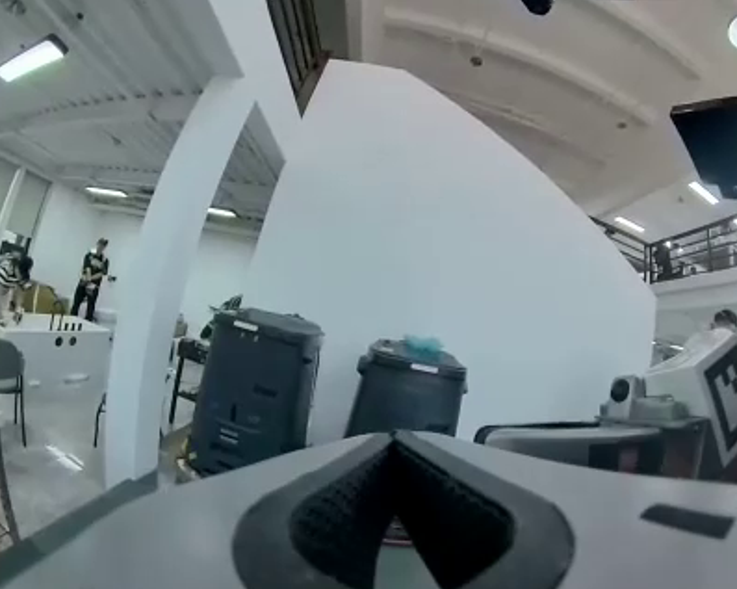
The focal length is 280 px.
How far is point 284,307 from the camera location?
2046 millimetres

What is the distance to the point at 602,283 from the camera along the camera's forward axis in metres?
2.083

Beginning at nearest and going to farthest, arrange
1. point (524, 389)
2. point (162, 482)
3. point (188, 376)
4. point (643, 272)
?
point (162, 482) < point (524, 389) < point (188, 376) < point (643, 272)

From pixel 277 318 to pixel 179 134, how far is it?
2.409 metres

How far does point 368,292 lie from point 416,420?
1.029 meters

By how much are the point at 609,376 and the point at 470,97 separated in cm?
488.6

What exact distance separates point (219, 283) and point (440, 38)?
5216 mm

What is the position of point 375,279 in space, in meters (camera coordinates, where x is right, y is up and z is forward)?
(0.055, 0.110, 2.071)

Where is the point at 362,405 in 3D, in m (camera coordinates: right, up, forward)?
(-0.032, -0.572, 1.378)

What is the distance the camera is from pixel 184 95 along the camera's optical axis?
1.756 m

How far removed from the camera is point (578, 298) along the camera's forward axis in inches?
81.71

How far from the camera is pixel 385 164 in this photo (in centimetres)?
214.9

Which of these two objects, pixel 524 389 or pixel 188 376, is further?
pixel 188 376

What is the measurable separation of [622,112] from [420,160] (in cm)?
446.6

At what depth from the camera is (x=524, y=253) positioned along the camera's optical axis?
2101mm

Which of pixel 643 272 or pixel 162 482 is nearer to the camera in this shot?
pixel 162 482

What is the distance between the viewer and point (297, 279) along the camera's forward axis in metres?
2.066

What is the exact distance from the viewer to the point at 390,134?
217.5 cm

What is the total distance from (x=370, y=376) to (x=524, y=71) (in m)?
5.024

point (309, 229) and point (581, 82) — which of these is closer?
point (309, 229)

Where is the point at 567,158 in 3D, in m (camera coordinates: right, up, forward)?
(4.218, 2.908, 4.791)

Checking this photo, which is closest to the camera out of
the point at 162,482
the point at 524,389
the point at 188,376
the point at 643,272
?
the point at 162,482

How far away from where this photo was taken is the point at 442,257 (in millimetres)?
2090
